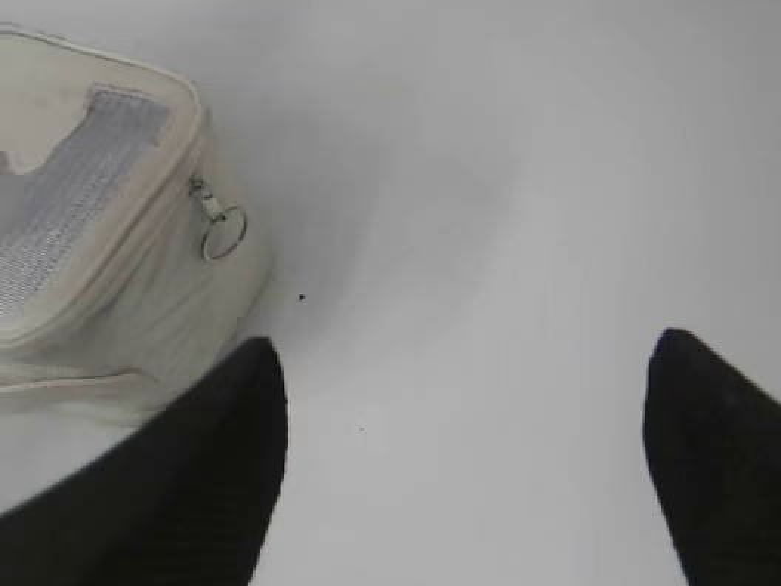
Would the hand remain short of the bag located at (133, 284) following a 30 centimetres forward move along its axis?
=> no
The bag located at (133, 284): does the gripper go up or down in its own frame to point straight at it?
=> It's down.
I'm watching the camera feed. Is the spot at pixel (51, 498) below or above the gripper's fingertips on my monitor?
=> In the photo, the spot at pixel (51, 498) is below the gripper's fingertips.
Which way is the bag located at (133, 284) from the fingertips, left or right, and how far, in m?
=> About 0.132 metres to the left, I think.
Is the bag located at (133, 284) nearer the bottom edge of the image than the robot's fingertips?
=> No.
